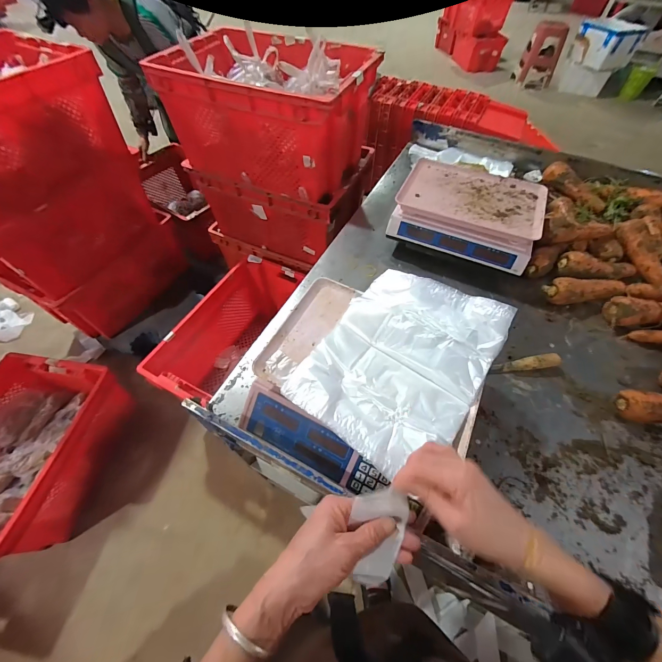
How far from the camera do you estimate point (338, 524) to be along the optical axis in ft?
0.963

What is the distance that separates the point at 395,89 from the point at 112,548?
2939mm

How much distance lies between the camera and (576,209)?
886 millimetres

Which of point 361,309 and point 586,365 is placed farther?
point 586,365

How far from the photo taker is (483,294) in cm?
76.5

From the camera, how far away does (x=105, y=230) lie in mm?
1271

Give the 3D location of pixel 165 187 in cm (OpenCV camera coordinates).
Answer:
(-108.5, -94.1, 203.7)

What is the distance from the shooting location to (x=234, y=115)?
36.93 inches

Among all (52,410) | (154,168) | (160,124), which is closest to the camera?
(52,410)

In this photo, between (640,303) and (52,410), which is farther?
(52,410)

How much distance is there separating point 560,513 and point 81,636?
1.477 m

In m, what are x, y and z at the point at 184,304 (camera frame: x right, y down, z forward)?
(-0.753, -0.136, 1.599)

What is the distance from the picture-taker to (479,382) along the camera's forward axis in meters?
0.458

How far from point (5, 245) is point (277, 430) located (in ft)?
3.831

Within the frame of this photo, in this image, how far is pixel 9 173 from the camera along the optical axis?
953mm

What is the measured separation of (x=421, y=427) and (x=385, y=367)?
10.3cm

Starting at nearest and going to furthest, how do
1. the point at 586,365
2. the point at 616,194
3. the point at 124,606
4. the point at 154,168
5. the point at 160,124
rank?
the point at 586,365 → the point at 616,194 → the point at 124,606 → the point at 154,168 → the point at 160,124

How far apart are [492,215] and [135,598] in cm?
165.1

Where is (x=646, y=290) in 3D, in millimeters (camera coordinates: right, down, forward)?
(748, -97, 737)

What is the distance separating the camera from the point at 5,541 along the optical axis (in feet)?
2.923

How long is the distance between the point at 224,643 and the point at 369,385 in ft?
1.006

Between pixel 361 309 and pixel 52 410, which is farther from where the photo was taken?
pixel 52 410

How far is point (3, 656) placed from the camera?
98.6 cm
